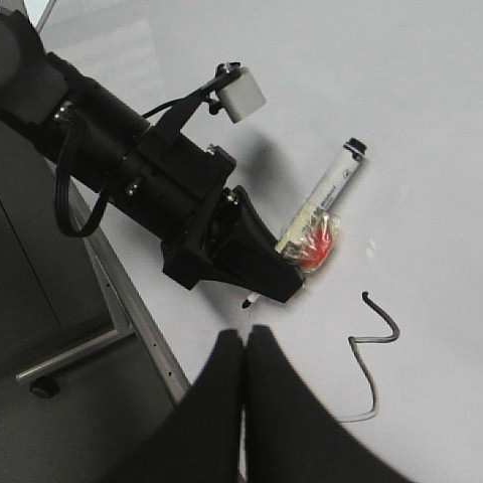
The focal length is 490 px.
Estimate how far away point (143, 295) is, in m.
0.453
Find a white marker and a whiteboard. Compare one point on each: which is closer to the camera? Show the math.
White marker: pixel (349, 158), depth ~ 33.2 cm
Whiteboard: pixel (452, 91), depth ~ 29.5 cm
Comparison: 29.5 < 33.2
Closer to the camera: whiteboard
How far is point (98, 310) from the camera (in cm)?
134.3
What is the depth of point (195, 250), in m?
0.283
